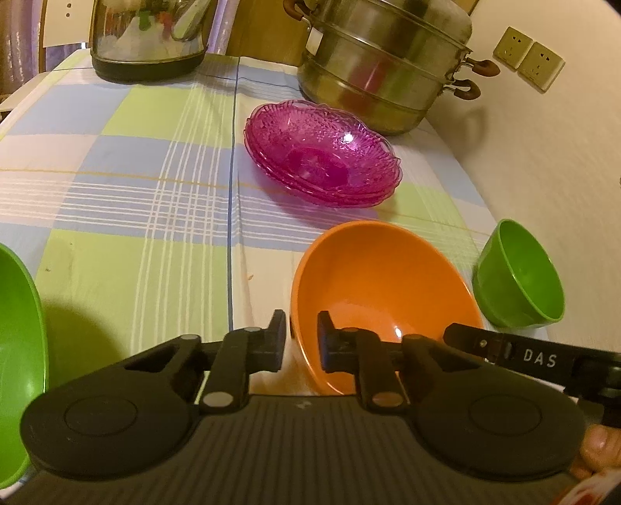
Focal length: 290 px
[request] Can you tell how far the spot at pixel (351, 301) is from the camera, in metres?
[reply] 0.226 metres.
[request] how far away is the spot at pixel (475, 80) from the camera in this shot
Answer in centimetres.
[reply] 48.7 centimetres.
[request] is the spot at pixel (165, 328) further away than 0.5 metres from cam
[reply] No.
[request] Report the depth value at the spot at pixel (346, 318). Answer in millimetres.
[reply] 218 millimetres.
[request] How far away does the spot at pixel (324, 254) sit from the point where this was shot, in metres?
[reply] 0.192 metres.
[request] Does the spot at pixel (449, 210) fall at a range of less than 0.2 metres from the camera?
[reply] No.
